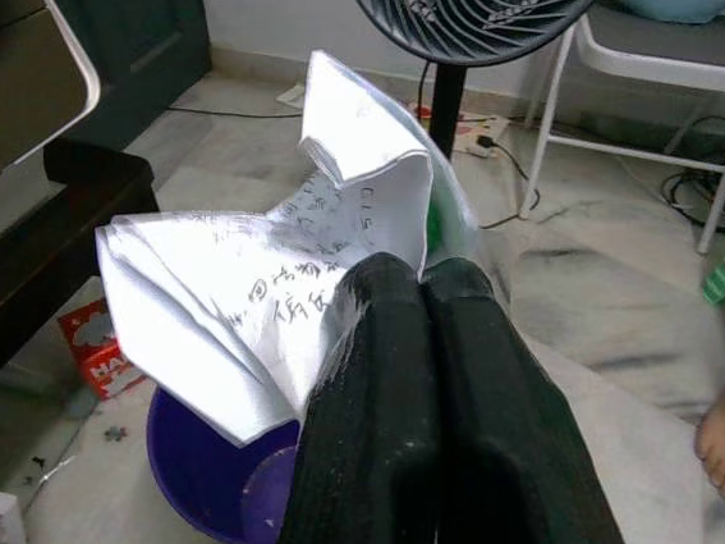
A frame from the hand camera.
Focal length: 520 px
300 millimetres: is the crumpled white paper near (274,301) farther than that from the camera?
No.
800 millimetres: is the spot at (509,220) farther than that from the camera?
Yes.
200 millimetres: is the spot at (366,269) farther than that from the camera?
No.
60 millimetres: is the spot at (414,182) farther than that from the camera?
Yes.
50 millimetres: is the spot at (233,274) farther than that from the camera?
Yes.
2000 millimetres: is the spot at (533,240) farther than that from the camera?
No.
